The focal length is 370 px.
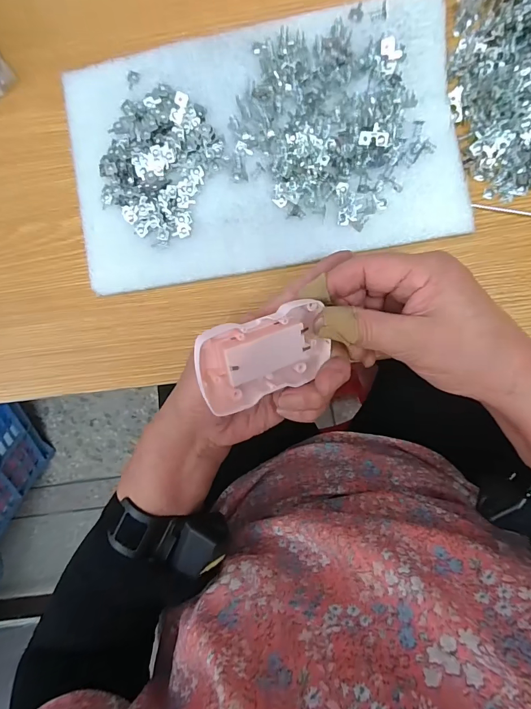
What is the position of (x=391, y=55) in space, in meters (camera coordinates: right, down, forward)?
(0.094, -0.222, 0.277)

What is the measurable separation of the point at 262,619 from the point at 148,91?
15.64 inches

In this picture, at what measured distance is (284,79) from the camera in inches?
11.39

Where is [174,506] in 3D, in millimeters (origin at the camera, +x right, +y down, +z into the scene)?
(-70, 117, 288)

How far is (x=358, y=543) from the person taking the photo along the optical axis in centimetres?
25.1

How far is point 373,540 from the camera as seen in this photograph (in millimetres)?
252

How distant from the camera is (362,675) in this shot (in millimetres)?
194

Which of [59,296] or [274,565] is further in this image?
[59,296]

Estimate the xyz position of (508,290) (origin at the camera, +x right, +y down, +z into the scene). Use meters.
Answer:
(0.191, -0.050, 0.294)

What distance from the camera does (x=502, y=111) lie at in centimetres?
27.5

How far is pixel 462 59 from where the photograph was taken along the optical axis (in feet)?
0.93

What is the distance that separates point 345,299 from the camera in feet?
0.79

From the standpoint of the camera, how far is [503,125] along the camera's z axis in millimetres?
277

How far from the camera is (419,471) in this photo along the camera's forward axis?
353 millimetres

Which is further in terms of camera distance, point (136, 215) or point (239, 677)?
point (136, 215)

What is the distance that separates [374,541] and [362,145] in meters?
0.28

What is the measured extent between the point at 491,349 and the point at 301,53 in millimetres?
261

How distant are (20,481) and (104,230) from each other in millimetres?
1034

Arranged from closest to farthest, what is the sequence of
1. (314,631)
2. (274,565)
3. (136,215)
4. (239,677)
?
(239,677)
(314,631)
(274,565)
(136,215)

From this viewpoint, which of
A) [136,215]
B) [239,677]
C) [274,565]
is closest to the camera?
[239,677]

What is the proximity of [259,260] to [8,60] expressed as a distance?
0.908 feet

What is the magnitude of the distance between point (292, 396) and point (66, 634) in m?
0.27

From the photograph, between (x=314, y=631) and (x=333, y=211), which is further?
(x=333, y=211)
